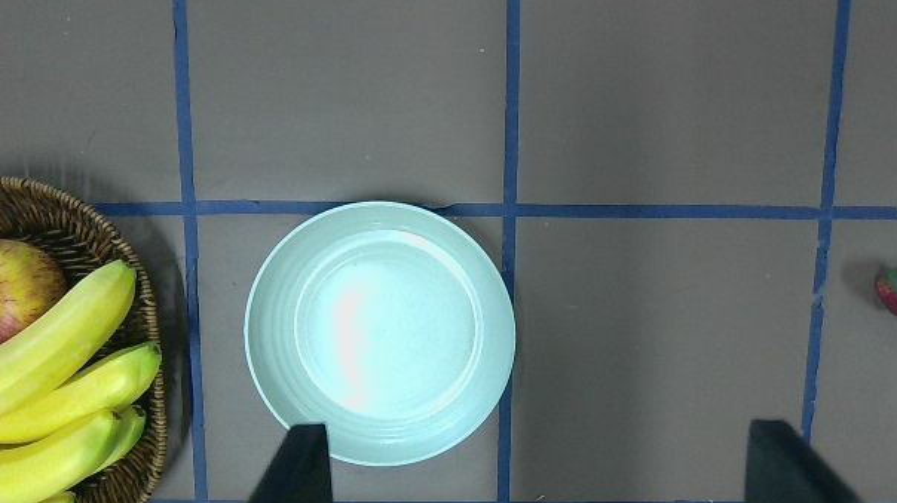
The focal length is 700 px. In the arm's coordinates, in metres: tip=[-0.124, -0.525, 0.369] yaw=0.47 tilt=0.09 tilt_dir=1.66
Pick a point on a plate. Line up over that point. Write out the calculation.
Plate: at (380, 318)
Where the gripper would land: (496, 261)
Error right in the picture ≈ -0.088 m
Error up in the picture ≈ -0.041 m
Picture right, in the arm's axes = (cos(yaw), sin(yaw)) = (cos(0.47), sin(0.47)) = (0.892, 0.453)
Picture up, in the arm's axes = (-sin(yaw), cos(yaw)) = (-0.453, 0.892)
Move = error right × picture right + error up × picture up = -0.088 × (0.892, 0.453) + (-0.041) × (-0.453, 0.892) = (-0.060, -0.076) m
Target = tip + move = (-0.124, -0.525) + (-0.060, -0.076) = (-0.184, -0.601) m
Length of the move = √((-0.060)² + (-0.076)²) = 0.097 m
Lined up already (within 0.02 m)? 0.097 ≥ 0.02, so no
